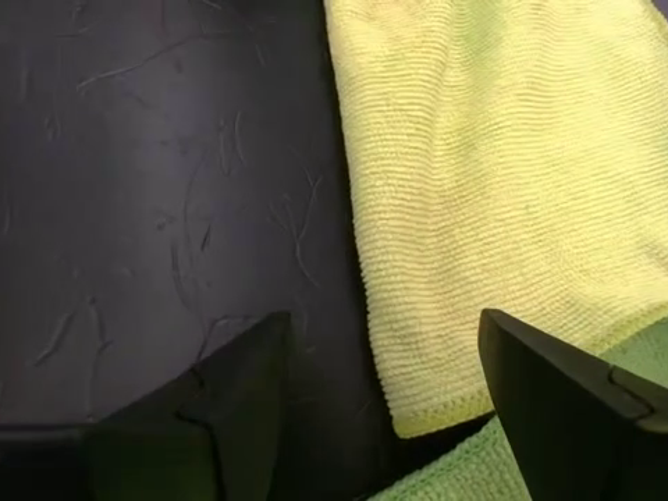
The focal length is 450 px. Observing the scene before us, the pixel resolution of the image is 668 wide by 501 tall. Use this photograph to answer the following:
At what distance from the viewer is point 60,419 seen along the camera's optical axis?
0.352ft

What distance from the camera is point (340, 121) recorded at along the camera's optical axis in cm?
14.7

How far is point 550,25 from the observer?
0.17 meters

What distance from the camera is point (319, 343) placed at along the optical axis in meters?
0.12

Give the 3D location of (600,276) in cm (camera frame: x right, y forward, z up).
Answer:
(8.1, 13.4, -0.8)

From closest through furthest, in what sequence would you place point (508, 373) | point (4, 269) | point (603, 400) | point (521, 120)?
point (603, 400)
point (508, 373)
point (4, 269)
point (521, 120)

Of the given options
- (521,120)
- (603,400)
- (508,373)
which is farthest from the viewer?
(521,120)

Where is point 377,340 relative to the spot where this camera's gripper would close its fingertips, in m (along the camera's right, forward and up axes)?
(-0.002, 0.010, -0.004)

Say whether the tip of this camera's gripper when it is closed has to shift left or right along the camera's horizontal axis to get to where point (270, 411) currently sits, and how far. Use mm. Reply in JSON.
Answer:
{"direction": "left", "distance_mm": 25}

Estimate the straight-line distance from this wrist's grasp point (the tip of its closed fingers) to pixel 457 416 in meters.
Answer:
0.03

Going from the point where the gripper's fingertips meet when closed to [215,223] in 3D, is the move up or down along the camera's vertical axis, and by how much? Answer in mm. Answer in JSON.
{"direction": "up", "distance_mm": 28}

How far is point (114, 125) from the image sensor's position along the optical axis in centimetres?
13.5

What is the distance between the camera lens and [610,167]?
14.8cm

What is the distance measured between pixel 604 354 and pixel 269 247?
9.9 centimetres

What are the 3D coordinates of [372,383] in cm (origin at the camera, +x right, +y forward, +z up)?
(1.0, 12.1, -3.6)

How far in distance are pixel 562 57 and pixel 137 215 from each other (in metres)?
0.16

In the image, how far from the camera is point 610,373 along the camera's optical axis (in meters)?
0.07

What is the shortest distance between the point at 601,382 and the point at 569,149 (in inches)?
4.18

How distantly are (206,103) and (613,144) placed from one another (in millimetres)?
137

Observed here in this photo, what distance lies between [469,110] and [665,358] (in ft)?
0.31

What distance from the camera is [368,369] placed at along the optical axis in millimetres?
122

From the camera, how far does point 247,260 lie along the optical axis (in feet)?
0.42

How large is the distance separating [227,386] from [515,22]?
165mm

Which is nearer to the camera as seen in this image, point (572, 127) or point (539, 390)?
point (539, 390)

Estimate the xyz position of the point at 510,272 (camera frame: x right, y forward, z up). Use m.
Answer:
(0.052, 0.131, -0.006)

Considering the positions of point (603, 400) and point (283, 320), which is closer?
point (603, 400)
